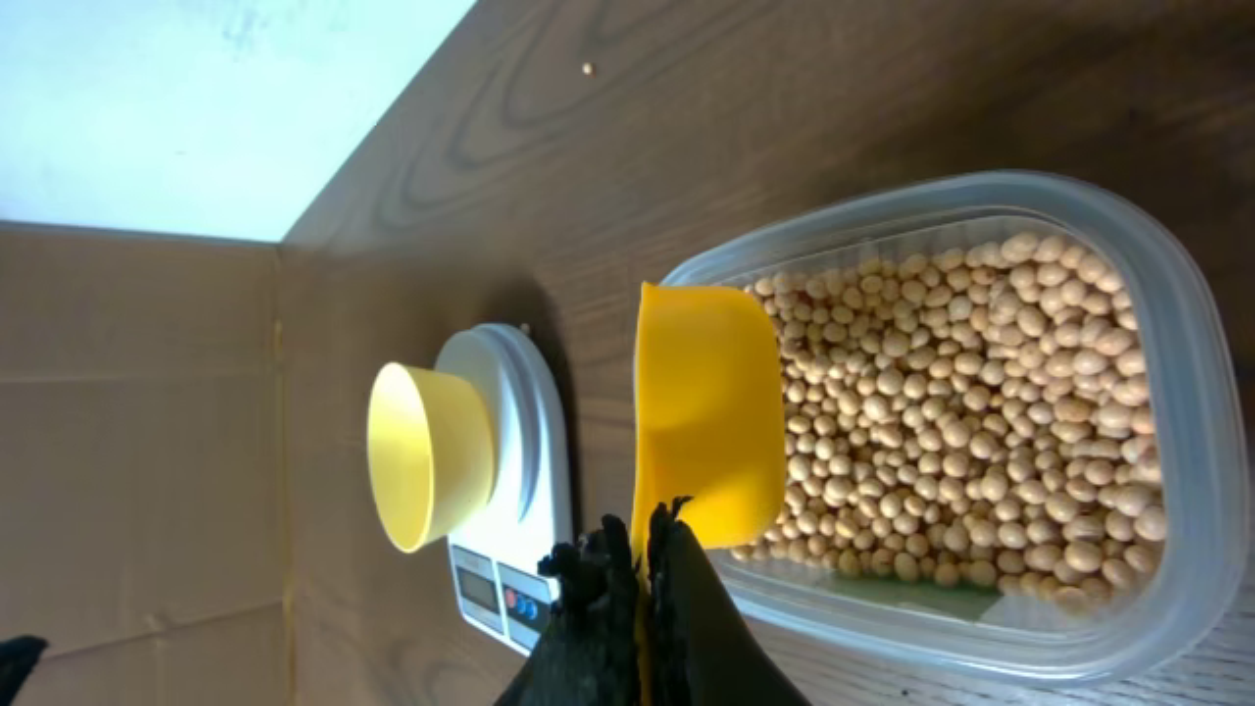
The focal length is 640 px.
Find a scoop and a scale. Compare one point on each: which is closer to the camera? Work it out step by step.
Scoop: at (708, 359), depth ≈ 13.3 cm
Scale: at (506, 536), depth ≈ 41.9 cm
Depths: 13.3 < 41.9
Closer to the camera: scoop
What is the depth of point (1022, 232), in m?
0.152
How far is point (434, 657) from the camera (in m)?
0.577
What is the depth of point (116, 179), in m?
0.783
